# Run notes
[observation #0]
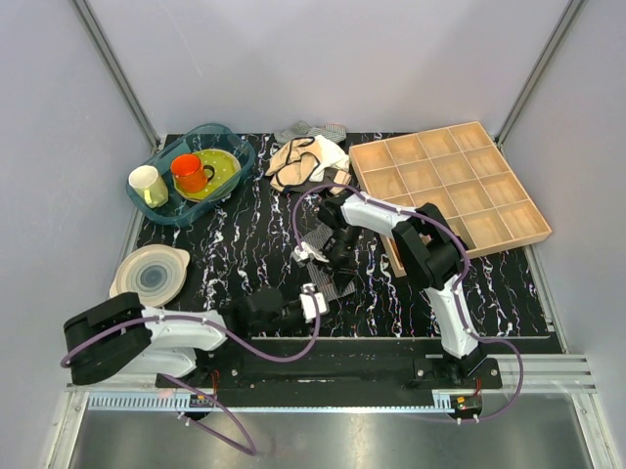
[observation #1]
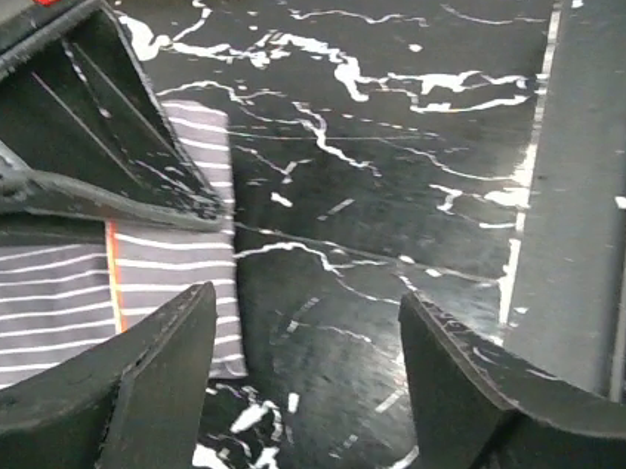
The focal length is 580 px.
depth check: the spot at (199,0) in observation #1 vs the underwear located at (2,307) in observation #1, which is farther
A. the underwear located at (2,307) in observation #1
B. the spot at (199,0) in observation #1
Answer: B.
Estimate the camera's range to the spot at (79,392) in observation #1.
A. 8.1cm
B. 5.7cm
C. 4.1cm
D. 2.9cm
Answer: A.
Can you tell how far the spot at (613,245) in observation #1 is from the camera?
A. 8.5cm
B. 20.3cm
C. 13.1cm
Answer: B.
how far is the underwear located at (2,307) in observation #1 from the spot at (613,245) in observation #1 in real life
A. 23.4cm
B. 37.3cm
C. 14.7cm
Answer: A.
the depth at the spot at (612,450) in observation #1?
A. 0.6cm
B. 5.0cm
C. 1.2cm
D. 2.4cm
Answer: B.
